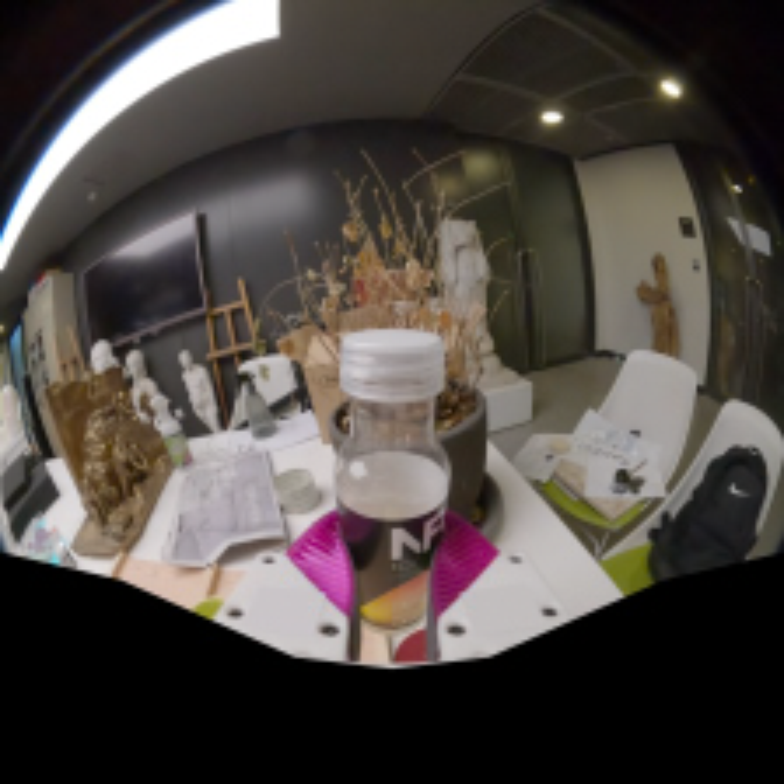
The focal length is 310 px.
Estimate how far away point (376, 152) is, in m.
2.005
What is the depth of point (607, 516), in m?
0.649
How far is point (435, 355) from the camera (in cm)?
9.6
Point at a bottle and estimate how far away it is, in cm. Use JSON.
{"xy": [393, 470], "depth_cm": 10.4}
